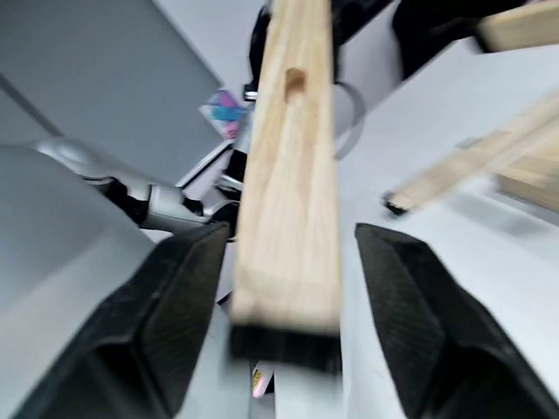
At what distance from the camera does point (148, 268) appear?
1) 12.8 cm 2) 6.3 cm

2

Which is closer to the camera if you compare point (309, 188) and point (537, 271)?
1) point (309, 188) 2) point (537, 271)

1

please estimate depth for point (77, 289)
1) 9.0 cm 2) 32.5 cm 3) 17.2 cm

3

